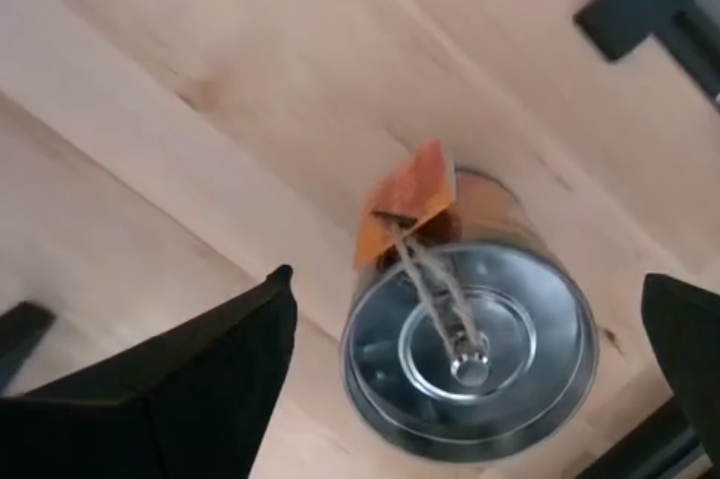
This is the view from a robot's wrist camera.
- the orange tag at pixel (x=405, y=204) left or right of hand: Left.
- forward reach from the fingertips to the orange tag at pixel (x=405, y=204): 4.0 cm.
